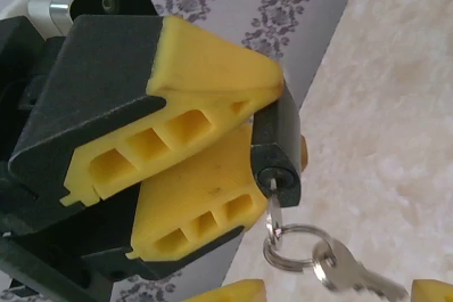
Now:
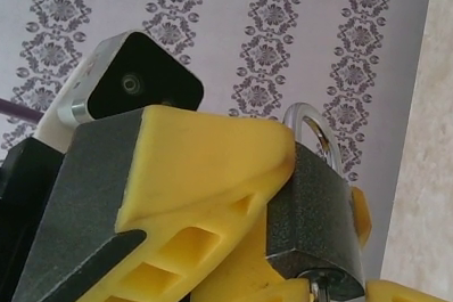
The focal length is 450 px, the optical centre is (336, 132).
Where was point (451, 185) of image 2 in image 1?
[317, 198]
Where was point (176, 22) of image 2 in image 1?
out of view
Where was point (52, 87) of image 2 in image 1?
out of view
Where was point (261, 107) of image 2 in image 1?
hidden
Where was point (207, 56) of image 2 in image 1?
hidden
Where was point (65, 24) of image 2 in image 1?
out of view
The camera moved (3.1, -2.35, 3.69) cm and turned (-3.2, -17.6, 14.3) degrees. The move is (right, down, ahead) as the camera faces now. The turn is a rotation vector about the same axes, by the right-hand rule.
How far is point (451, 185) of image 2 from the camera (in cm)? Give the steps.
Match in image 1: (317, 198)
Lens distortion: small
Without the rotation = (317, 198) rotated by (3.2, 17.6, -14.3) degrees = (471, 160)
Parallax in y = 160 - 185 = -25 px
Pixels from centre = 160 - 132 = 28 px
Depth = (focal length * move down - pixels from centre * move ahead) / parallax = (450 * (-2.35) - 28 * 3.69) / (-25) = (-1057.5 - 103.32) / (-25) = -1160.82 / (-25) = 46.4 cm
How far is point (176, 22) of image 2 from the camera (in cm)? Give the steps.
Match in image 1: out of view, so can't triangulate
Depth ~ 61.7 cm
